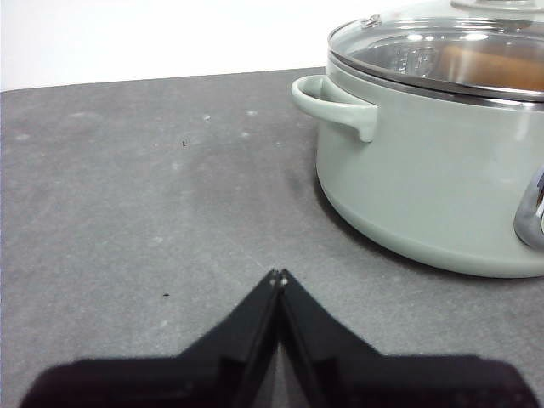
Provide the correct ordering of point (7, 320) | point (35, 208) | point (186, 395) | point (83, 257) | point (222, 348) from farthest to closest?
1. point (35, 208)
2. point (83, 257)
3. point (7, 320)
4. point (222, 348)
5. point (186, 395)

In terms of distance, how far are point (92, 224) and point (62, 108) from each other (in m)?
0.33

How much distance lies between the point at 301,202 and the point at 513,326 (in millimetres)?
194

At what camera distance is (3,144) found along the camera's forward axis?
49.0 centimetres

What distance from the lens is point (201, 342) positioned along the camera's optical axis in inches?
3.34

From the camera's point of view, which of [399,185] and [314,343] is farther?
[399,185]

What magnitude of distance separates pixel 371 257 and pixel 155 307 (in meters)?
0.17

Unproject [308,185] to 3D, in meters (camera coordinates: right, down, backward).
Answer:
(0.031, -0.019, -0.394)

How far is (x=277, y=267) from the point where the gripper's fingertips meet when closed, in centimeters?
16.9

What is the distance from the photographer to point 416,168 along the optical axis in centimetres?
23.5

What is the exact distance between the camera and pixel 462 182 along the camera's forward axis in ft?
0.74

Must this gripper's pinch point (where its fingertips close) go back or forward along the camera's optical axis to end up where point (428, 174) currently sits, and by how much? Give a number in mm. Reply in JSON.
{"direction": "forward", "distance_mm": 100}

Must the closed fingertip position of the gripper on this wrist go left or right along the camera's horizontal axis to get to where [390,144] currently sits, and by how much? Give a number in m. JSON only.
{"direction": "right", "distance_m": 0.069}

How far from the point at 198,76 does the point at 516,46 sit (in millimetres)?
511

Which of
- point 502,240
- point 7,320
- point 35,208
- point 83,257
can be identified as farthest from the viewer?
point 35,208

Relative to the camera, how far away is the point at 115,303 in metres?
0.28

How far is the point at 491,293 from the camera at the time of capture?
10.71 inches

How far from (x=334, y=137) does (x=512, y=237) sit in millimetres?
131

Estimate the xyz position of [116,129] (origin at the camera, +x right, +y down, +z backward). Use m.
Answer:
(-0.216, -0.100, -0.520)

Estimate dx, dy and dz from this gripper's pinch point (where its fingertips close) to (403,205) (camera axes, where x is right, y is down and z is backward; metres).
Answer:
(0.082, -0.026, -0.120)

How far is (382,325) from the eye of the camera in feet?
0.83

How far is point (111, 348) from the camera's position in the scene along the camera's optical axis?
0.804 ft

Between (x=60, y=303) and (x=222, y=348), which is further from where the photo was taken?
(x=60, y=303)

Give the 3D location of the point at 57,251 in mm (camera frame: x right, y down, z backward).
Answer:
(-183, 39, -321)

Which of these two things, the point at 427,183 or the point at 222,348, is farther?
the point at 427,183

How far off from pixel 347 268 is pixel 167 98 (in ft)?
1.47

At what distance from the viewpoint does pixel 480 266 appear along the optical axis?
0.25 meters
